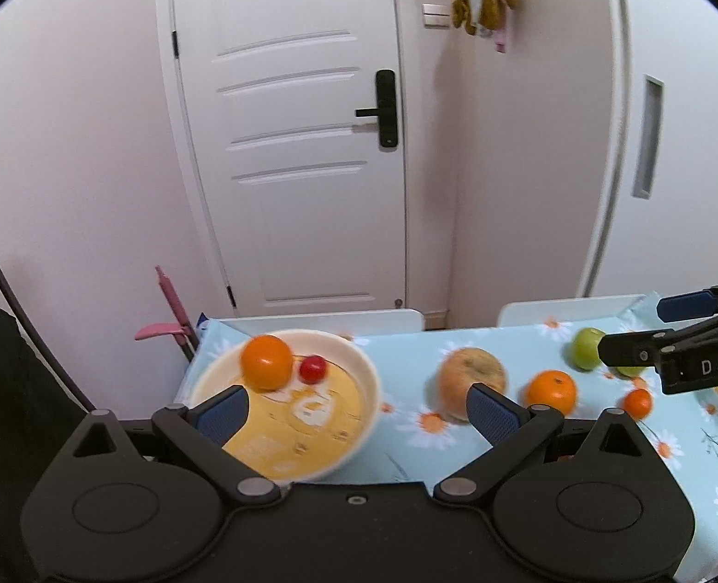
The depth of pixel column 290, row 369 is 14.2 in.
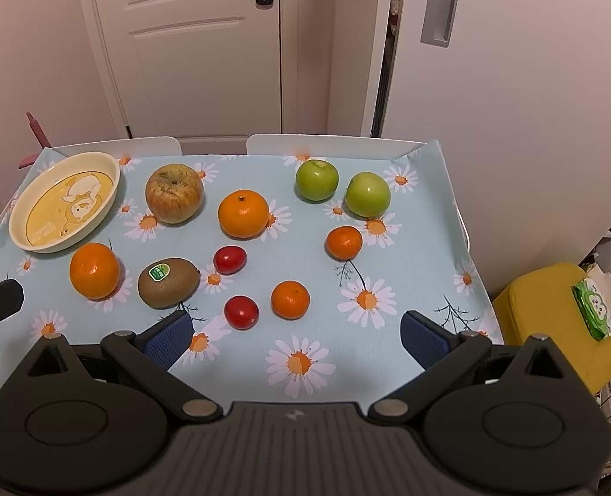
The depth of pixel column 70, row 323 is 11.4 in.
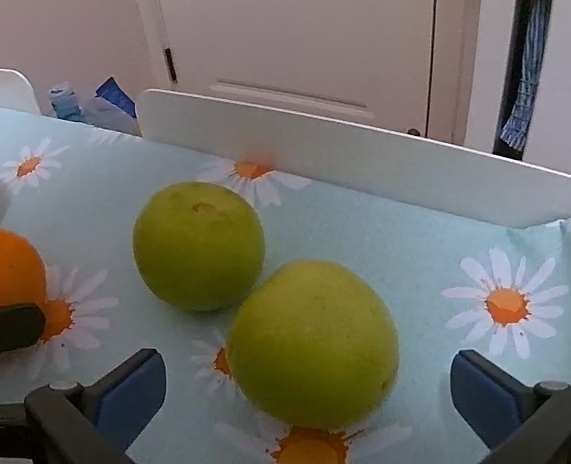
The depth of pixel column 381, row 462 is 6.5 in.
